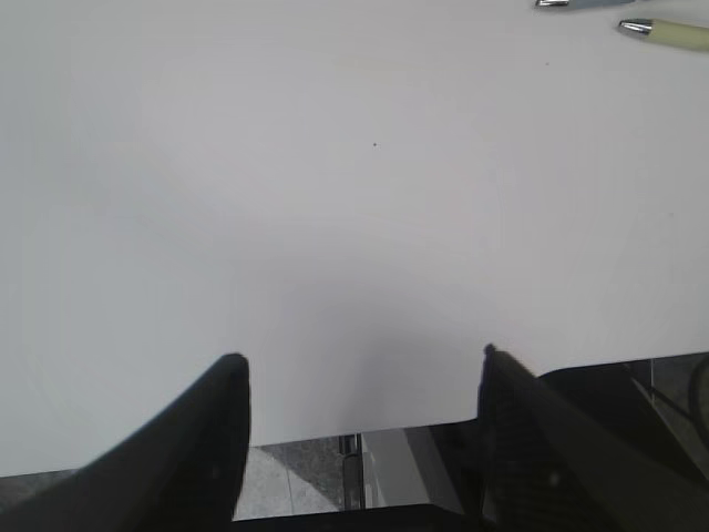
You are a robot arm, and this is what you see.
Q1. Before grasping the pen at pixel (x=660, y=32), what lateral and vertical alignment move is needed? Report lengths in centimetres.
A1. 16.9 cm right; 7.5 cm up

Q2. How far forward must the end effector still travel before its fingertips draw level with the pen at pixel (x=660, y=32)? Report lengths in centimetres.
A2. Around 23.3 cm

